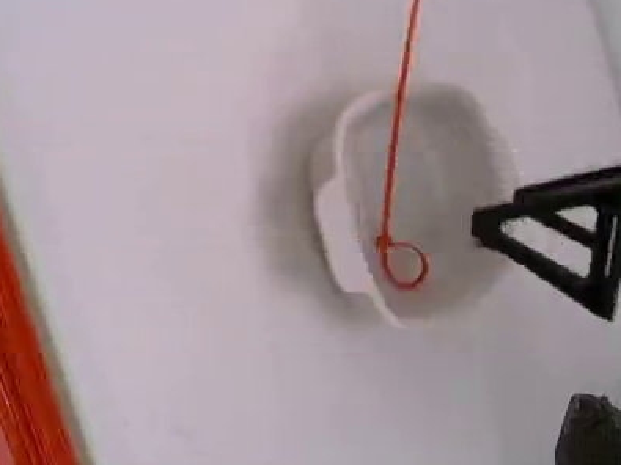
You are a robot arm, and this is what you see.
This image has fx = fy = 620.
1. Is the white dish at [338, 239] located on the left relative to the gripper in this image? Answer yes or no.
No
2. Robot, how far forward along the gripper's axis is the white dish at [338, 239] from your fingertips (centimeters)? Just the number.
20.7
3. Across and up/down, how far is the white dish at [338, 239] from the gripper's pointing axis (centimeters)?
right by 4.0 and down by 8.1
